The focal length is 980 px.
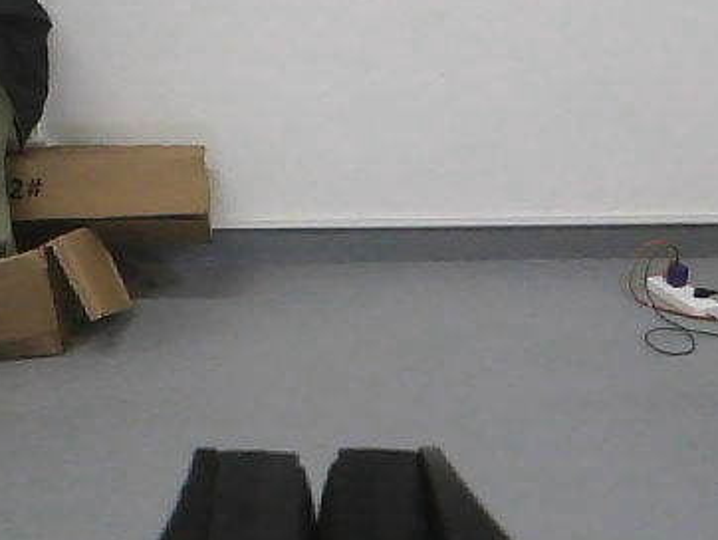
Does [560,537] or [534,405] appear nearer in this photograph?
[560,537]

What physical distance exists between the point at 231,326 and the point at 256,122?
577 millimetres

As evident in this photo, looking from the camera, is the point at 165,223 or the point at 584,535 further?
the point at 165,223

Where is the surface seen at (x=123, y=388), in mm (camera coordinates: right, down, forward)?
(-492, 248, 2052)

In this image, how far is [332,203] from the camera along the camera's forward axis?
8.808ft

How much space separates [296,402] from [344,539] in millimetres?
1923

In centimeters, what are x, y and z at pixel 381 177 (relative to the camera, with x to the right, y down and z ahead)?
(6.2, -25.1, 266.6)

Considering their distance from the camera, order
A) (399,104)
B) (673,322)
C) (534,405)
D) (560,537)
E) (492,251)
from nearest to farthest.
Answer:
(560,537) → (534,405) → (673,322) → (399,104) → (492,251)

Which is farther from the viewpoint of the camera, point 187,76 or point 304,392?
point 187,76

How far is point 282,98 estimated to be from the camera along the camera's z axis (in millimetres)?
2560

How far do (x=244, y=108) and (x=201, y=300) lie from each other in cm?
51.7

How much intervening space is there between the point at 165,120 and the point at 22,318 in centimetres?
70.5

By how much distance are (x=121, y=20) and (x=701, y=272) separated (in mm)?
1668

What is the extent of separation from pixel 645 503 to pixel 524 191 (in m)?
1.171

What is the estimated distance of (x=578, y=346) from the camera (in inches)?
89.64

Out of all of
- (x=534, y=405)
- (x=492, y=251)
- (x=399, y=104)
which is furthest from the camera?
(x=492, y=251)

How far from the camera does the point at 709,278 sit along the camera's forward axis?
8.794ft

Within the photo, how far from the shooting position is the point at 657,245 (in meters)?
2.801

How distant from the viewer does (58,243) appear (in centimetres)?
214.6

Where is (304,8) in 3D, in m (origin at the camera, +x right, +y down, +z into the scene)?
(-0.137, -0.658, 2.473)

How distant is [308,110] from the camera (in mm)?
2577

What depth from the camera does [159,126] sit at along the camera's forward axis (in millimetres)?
2566

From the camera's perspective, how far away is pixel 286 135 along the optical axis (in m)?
2.600
